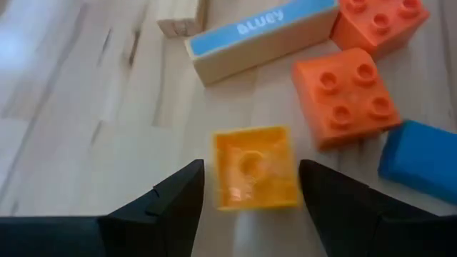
If the photo is cropped starting at the upper edge, would the small yellow-orange block at (254, 166) be removed before the tan block at (260, 37)?

no

Using the usual image convention with the origin at the top-left corner, which has a smaller row index: the small yellow-orange block at (254, 166) or the tan block at (260, 37)?

the tan block

